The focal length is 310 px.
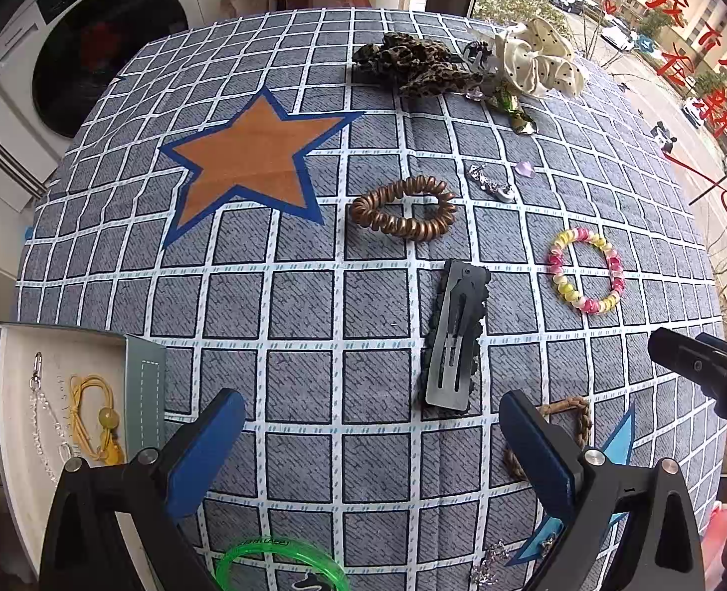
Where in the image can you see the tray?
(64,346)

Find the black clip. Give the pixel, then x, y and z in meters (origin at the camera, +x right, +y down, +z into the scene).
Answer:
[455, 336], at (0.049, 0.022, 0.156)

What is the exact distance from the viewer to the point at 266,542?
0.114m

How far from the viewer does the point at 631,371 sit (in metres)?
0.153

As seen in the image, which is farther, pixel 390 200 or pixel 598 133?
pixel 598 133

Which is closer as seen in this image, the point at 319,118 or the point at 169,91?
the point at 319,118

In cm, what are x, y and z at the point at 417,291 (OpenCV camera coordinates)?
(2.9, -0.2, 16.6)

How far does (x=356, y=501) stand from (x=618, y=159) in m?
0.378

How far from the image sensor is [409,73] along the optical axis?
0.635 feet

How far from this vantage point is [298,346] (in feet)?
0.510

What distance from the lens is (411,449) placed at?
141mm

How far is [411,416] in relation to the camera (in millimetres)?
146

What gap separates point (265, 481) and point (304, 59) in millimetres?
345

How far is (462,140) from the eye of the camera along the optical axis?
0.202 m

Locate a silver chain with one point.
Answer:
(37,383)

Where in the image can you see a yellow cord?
[94,411]

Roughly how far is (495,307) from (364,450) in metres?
0.107

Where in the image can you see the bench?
[318,311]

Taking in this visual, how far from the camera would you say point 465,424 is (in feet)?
0.477

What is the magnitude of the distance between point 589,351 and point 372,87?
0.862ft

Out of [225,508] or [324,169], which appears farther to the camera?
[324,169]

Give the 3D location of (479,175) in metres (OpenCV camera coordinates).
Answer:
(0.080, -0.083, 0.191)
